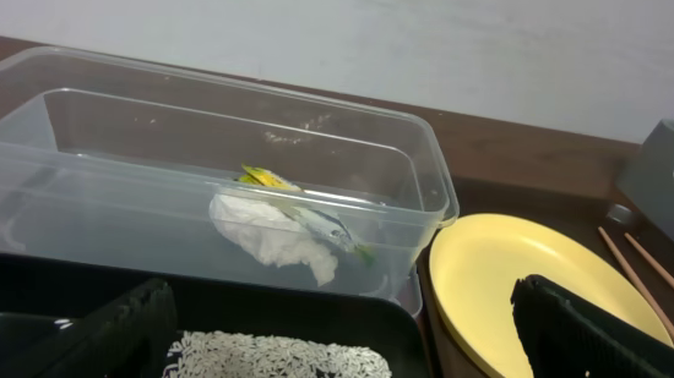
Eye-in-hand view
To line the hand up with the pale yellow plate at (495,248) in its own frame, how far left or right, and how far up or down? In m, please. right: 0.142m, down: 0.165m
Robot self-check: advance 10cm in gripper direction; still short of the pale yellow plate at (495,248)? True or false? true
